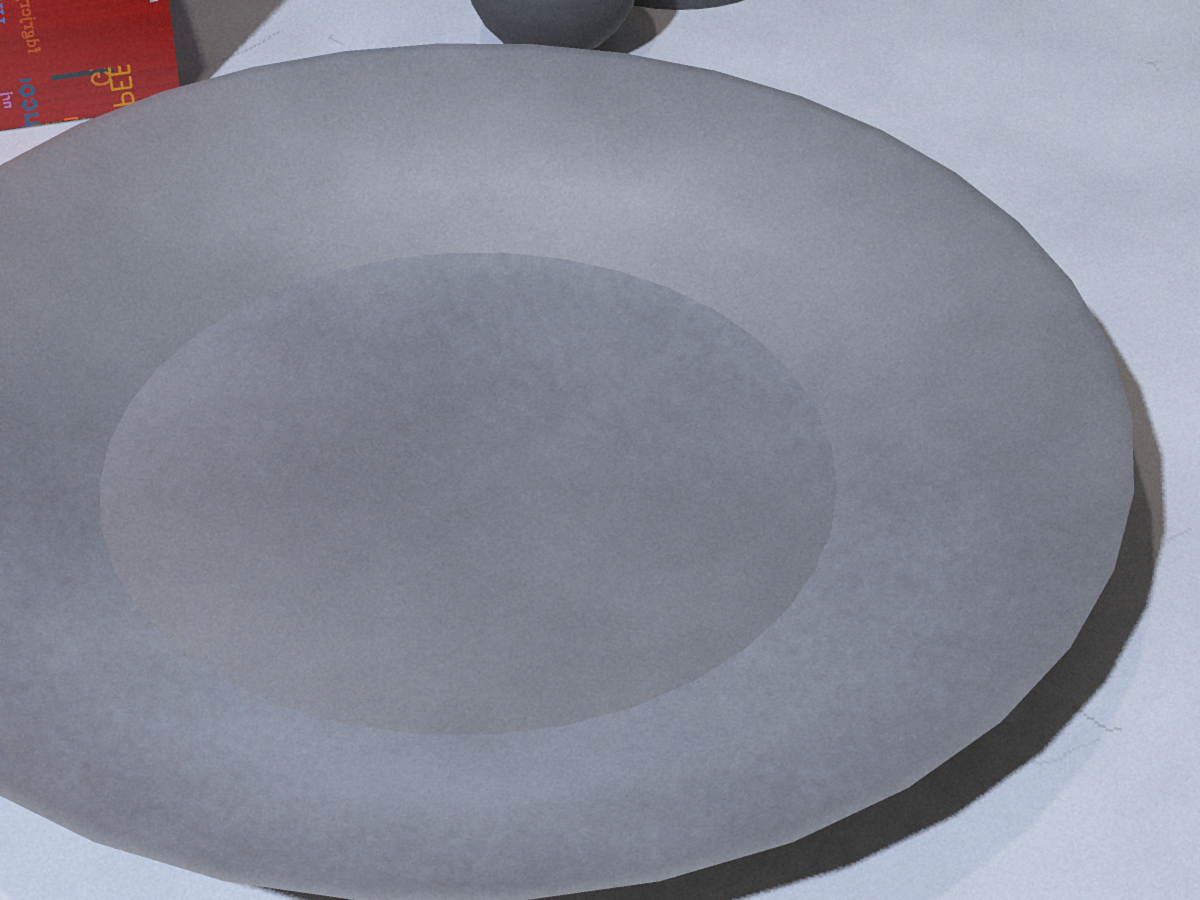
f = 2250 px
What distance is the surface at (391, 318) from the camera at? A rough figure will do. Say it as you would aloud.
Answer: Four hundred thirty-seven millimetres.
Determine the distance from the surface at (233, 796) to the plate located at (522, 471). A rough figure will do. Say it as you would aloud.
Answer: Ninety-six millimetres.
Determine whether the surface at (249, 392) is positioned farther from the camera than the surface at (331, 816). Yes or no?
Answer: Yes.
Which object has the greater depth, the plate located at (522, 471) or the surface at (799, 35)?
Answer: The surface at (799, 35).
Need the closer of the surface at (233, 796) and the surface at (781, 335) to the camera.
Answer: The surface at (233, 796).
How far away from the viewer does the surface at (178, 64) sit? A rough figure will do. Say it as you would aloud.
Answer: Five hundred sixteen millimetres.
